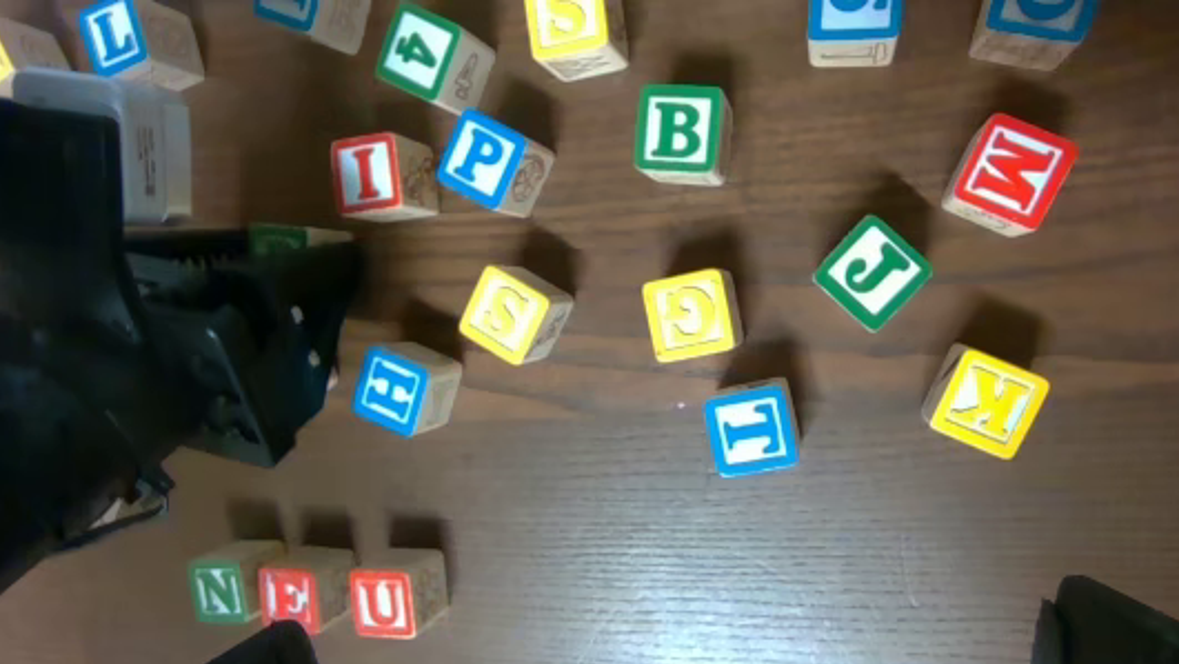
If I want to set a napkin beside the block at x=1018, y=158 on the side away from the yellow-faced cube at x=693, y=314, which side of the block at x=1018, y=158 is that in the image, left or right?

Right.

Suppose a tracker confused the two and placed the block at x=1018, y=158 at the yellow-faced cube at x=693, y=314's location. In the image, is its error toward the left or right?

Left.

After a quarter turn clockwise of the image, which of the block at x=1018, y=158 or the yellow-faced cube at x=693, y=314 lies closer to the left edge?

The yellow-faced cube.

Suppose the wooden cube at x=383, y=165 gets nudged to the left in the picture; would it end up more centred?

No.

To turn away from the wooden cube at x=383, y=165, should the wrist camera pan right or left?

Right.

